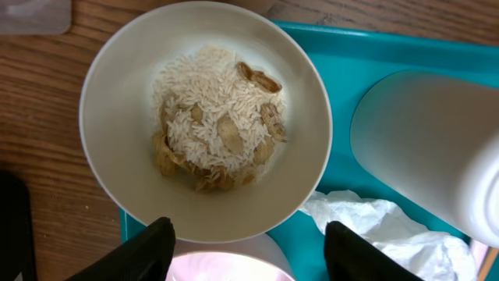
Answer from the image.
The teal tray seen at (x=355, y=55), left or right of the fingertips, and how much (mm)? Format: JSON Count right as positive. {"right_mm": 64}
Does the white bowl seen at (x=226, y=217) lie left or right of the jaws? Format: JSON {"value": "left"}
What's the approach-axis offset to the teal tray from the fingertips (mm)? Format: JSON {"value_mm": 89}
